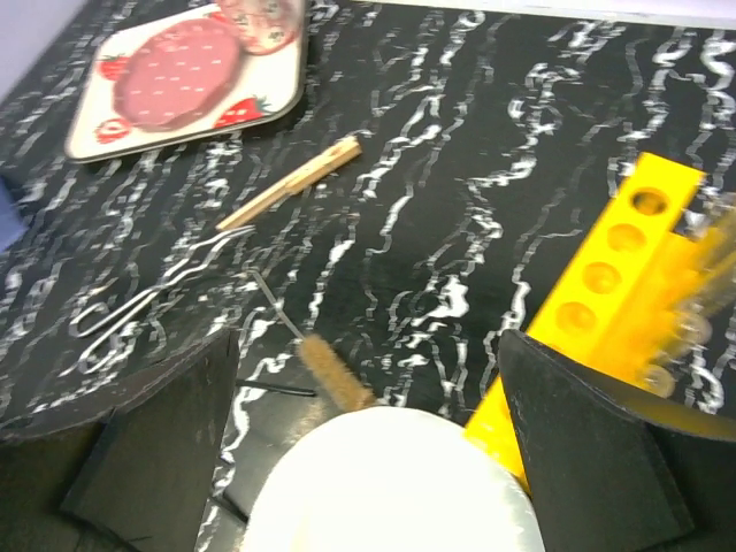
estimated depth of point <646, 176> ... 29.9cm
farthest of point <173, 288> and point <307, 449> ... point <173, 288>
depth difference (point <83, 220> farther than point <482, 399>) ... 21.6cm
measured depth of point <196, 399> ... 11.3cm
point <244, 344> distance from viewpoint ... 43.7cm
